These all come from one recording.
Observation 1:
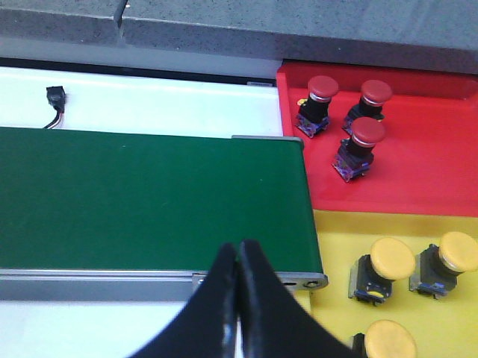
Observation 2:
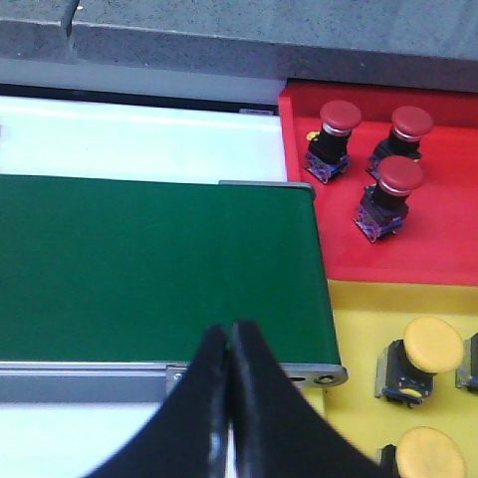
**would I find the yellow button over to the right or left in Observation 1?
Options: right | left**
right

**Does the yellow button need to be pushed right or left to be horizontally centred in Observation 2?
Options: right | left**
left

